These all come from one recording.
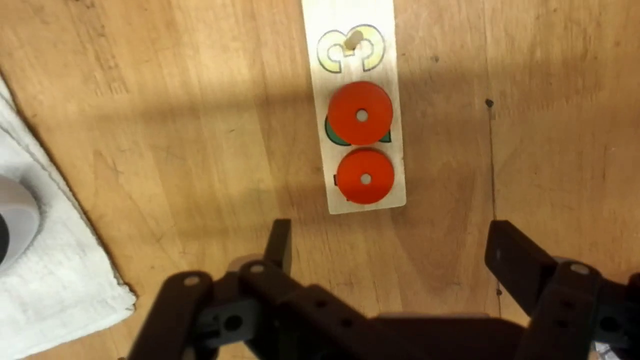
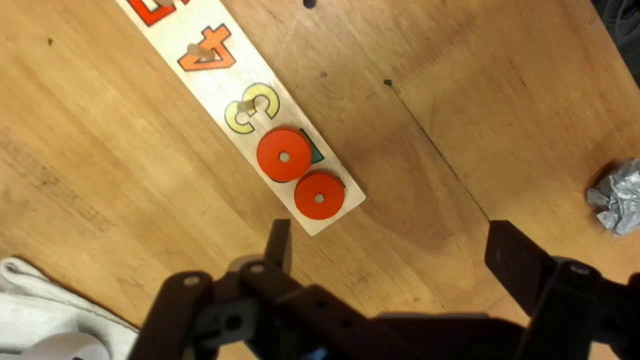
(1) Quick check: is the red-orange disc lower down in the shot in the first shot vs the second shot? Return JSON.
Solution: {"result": "no"}
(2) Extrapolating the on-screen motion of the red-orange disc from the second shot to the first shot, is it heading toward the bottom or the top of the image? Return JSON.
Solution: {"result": "the top"}
